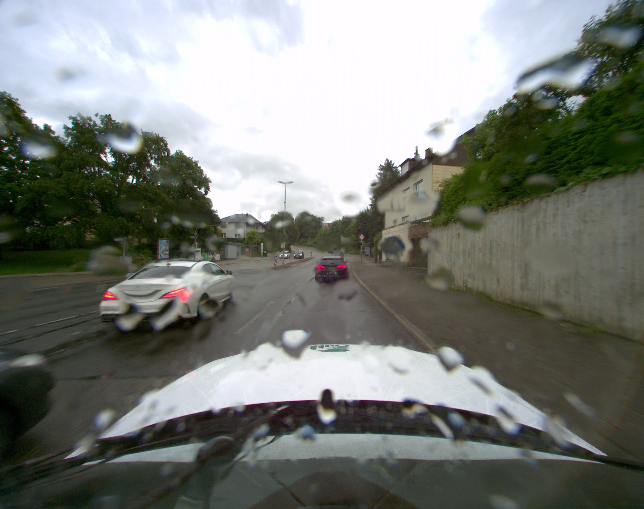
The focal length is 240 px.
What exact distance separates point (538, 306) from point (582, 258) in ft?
4.75

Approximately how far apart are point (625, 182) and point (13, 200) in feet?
151

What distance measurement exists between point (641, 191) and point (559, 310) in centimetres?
249

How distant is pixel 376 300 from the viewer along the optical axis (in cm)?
781

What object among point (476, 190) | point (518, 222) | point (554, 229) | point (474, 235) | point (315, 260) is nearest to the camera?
point (554, 229)

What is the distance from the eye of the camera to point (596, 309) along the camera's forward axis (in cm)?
433

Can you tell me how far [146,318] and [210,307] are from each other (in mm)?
1557

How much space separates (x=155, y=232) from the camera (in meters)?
28.9

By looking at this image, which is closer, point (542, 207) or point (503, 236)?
point (542, 207)

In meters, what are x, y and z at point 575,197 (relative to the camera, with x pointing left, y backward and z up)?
(-4.89, -4.73, 1.08)

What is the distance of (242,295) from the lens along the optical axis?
352 inches

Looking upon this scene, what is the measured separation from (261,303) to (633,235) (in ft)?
26.2

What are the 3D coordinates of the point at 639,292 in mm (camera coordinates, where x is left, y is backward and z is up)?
(-4821, -3707, -595)

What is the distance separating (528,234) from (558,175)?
1.37 metres

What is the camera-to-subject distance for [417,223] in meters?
19.8

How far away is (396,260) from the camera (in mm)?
22331

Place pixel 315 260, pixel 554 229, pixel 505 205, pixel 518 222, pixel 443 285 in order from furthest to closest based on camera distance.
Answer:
pixel 315 260 > pixel 443 285 > pixel 505 205 > pixel 518 222 > pixel 554 229

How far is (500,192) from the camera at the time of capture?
24.6ft

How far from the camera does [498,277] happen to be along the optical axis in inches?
272

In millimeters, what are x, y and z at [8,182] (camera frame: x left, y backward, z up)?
(33735, -25582, 7450)

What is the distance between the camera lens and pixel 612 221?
161 inches

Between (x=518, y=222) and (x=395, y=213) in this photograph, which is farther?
(x=395, y=213)

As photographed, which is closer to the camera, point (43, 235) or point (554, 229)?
point (554, 229)
